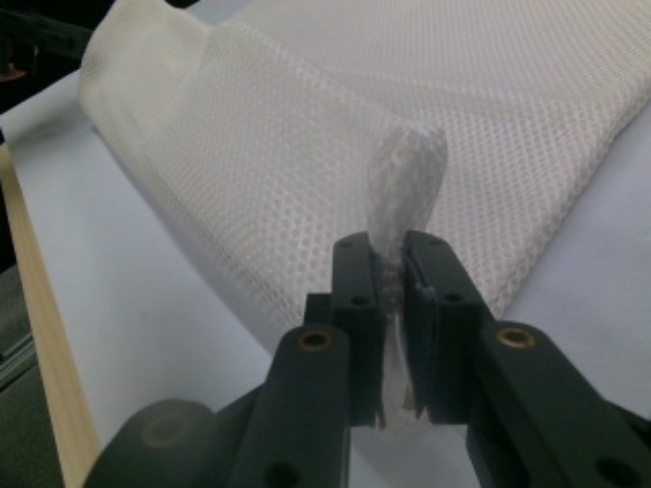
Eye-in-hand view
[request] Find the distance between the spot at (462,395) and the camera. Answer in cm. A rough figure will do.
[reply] About 7 cm
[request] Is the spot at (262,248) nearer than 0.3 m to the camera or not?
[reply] Yep
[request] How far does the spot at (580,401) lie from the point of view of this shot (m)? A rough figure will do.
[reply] About 0.05 m
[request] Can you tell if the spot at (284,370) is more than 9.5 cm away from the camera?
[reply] Nope
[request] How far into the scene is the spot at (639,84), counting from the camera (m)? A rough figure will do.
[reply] About 0.19 m
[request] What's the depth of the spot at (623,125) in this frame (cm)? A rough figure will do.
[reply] About 18 cm
